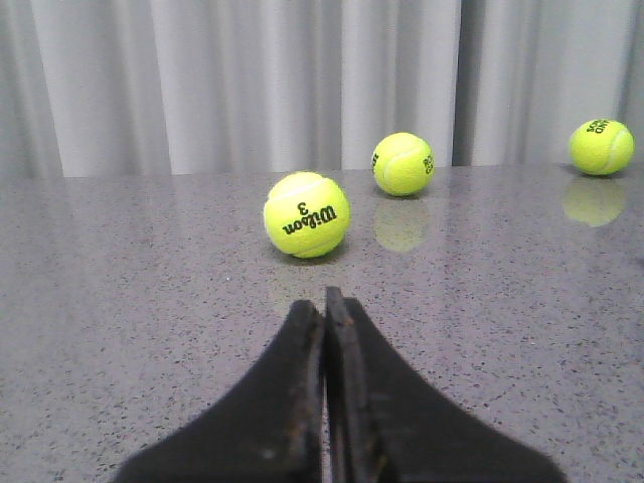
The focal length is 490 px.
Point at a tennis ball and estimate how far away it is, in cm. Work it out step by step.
Location: (307, 213)
Edge pixels: (306, 172), (306, 258)
Apparent size = 258 - 172 = 86 px
Actual size ≈ 6.7 cm
Distance from the camera = focal length * actual size / apparent size = 490 * 6.7 / 86 = 38.2 cm
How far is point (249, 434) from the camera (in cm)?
6.4
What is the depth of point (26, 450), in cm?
21.6
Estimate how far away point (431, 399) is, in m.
0.075
